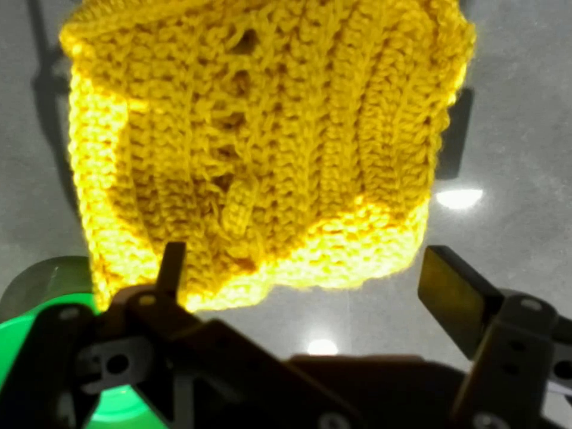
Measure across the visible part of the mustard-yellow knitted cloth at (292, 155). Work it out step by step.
Actual size ~ 16.5 cm
Endpoints: (71, 155), (436, 155)
Size in the image = 436 - 71 = 365 px
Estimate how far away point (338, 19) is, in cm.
17.2
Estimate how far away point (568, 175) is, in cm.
21.8
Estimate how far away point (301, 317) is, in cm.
25.5
